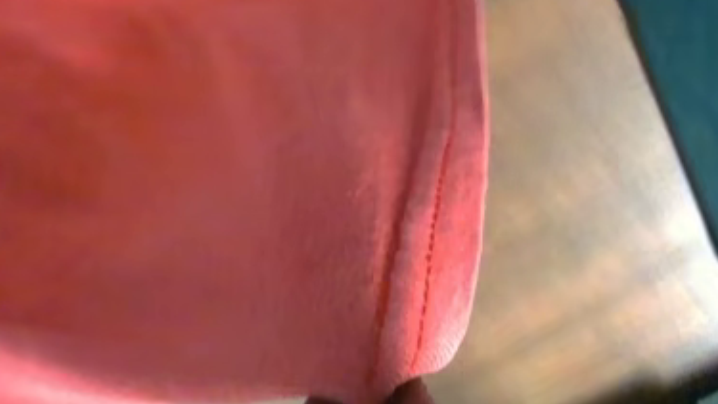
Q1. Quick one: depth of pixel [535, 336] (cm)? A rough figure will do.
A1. 39 centimetres.

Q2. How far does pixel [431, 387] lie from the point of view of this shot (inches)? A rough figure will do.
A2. 16 inches.

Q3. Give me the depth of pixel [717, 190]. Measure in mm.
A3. 343 millimetres.

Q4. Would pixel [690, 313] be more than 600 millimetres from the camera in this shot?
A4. No.

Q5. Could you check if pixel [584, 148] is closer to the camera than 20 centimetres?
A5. No.

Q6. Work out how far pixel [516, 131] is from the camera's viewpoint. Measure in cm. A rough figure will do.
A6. 36 centimetres.

